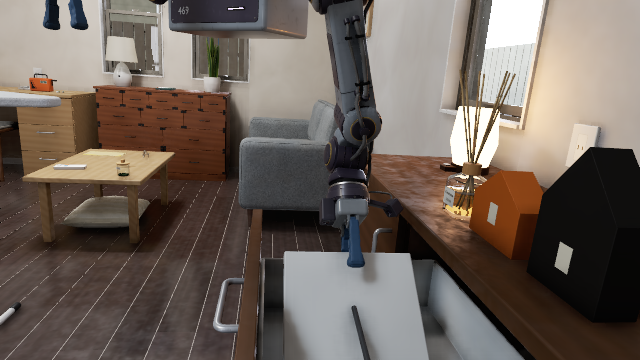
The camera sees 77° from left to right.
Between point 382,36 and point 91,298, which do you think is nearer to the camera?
point 91,298

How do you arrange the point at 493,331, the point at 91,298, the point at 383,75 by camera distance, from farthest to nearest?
the point at 383,75, the point at 91,298, the point at 493,331

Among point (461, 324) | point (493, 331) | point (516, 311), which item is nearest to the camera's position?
point (516, 311)

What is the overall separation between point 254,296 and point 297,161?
2127 millimetres

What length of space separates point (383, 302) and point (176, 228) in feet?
7.422

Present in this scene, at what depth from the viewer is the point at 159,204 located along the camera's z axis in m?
3.039

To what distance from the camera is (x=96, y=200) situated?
262.9cm

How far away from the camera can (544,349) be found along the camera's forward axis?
371mm

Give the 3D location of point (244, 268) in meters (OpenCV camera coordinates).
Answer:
(-0.398, 0.466, 2.140)

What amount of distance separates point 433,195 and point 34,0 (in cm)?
419.9

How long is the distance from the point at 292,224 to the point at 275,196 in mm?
300

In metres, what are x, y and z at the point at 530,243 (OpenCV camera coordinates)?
(0.282, 0.085, 0.543)

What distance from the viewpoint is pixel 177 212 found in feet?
9.507

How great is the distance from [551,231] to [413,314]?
222 millimetres

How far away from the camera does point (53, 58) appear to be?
12.166ft

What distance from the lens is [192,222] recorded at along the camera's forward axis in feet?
8.954

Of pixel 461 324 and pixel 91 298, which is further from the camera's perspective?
pixel 91 298

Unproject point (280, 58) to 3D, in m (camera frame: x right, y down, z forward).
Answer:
(-0.383, -1.179, 3.943)

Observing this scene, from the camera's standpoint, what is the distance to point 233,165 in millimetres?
4150

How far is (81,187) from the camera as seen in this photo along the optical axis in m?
3.316

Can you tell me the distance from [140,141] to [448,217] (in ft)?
11.307

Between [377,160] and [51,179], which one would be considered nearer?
[377,160]

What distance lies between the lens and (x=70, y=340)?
1.497 m
